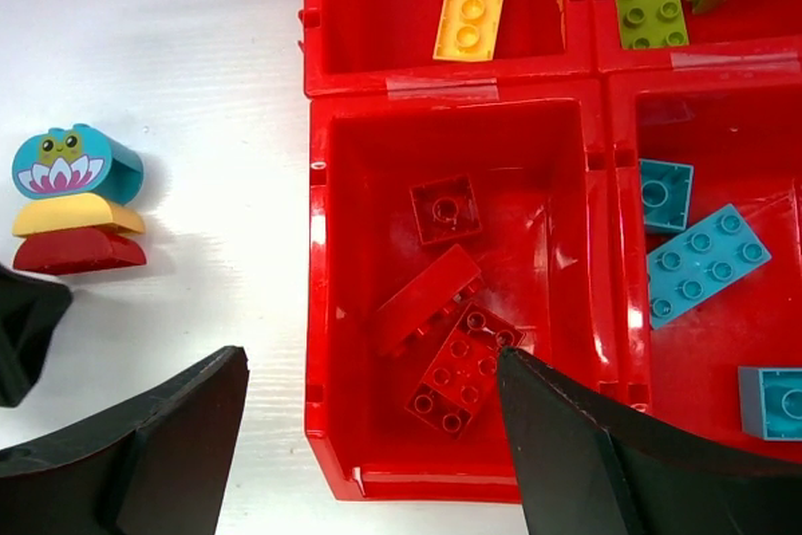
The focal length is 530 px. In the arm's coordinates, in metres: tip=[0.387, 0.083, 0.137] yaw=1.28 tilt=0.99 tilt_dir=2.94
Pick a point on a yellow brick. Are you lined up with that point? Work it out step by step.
Yellow brick: at (473, 2)
Going straight down, the gripper lands at: (406, 355)
Offset right in the picture: about 0.039 m
Offset up in the picture: about 0.189 m
Picture right, in the arm's axes = (cos(yaw), sin(yaw)) = (cos(1.28), sin(1.28)) = (0.287, 0.958)
Picture up, in the arm's axes = (-sin(yaw), cos(yaw)) = (-0.958, 0.287)
Move = offset right * picture right + offset up * picture up = 0.039 * (0.287, 0.958) + 0.189 * (-0.958, 0.287) = (-0.170, 0.092) m
Target = tip + move = (0.387, 0.083) + (-0.170, 0.092) = (0.217, 0.175) m
Length of the move = sqrt((-0.170)^2 + 0.092^2) = 0.193 m
Lined up (within 0.02 m)? 0.193 >= 0.02, so no
